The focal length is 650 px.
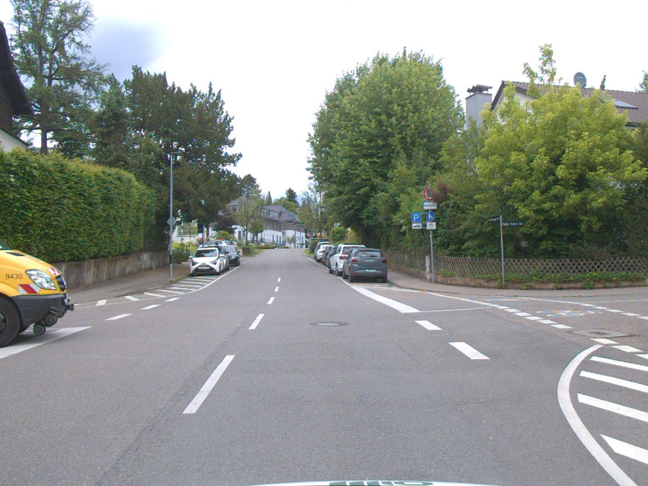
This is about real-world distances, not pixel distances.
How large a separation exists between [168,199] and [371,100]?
51.7 feet

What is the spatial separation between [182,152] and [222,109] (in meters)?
5.22

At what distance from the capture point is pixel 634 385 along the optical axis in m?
6.86

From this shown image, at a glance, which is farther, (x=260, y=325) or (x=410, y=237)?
(x=410, y=237)

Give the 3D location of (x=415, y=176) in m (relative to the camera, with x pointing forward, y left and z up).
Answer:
(36.62, -5.13, 3.56)

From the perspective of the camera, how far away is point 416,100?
4542cm

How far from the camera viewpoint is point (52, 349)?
10087 mm

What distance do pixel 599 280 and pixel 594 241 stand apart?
5.40 feet

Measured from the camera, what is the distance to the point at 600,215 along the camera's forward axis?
81.3ft

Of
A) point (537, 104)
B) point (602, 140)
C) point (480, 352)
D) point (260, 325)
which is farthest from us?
point (537, 104)

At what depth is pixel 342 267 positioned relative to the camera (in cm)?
3433

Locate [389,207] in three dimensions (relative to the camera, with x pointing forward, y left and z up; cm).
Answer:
(3693, -374, 192)

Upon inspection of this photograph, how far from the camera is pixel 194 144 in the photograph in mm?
43235

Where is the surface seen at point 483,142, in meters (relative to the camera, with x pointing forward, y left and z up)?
(26.95, -6.62, 3.97)

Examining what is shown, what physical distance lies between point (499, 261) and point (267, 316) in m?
13.3

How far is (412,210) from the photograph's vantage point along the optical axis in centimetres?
3131

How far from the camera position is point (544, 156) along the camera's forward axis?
24797 millimetres

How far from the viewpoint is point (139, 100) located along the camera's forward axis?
131 feet

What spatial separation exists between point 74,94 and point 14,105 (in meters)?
12.0

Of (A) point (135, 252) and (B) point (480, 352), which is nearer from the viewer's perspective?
(B) point (480, 352)

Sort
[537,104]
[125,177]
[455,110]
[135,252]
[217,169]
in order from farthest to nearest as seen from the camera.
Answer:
1. [455,110]
2. [217,169]
3. [135,252]
4. [125,177]
5. [537,104]

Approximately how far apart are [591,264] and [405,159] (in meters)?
17.4

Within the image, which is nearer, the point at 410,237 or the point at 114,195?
the point at 114,195
